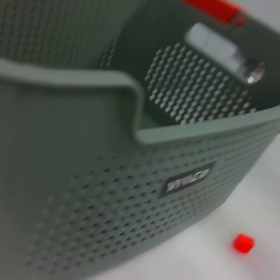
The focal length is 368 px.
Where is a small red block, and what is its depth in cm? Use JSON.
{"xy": [243, 243], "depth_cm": 37.8}
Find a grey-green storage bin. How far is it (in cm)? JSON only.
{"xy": [119, 189], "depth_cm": 22.1}
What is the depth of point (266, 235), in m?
0.423
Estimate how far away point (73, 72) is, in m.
0.142
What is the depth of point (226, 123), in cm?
24.1
